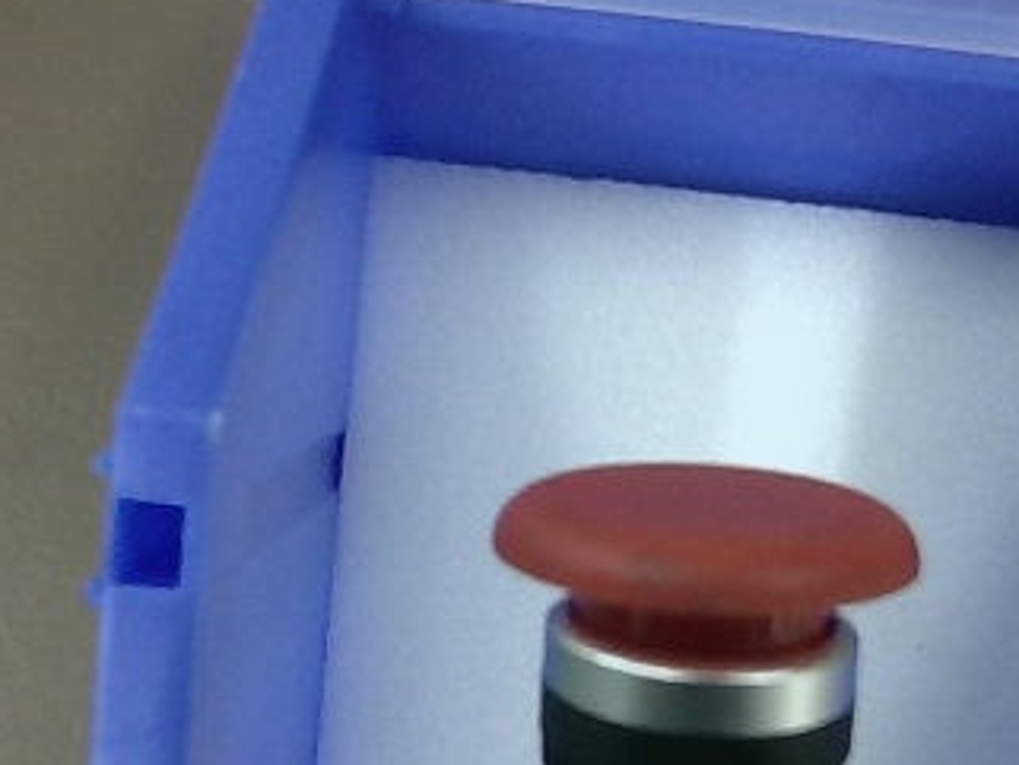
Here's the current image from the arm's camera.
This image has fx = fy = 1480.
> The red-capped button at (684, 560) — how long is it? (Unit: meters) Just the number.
0.040
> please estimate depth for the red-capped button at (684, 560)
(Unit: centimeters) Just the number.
13.6
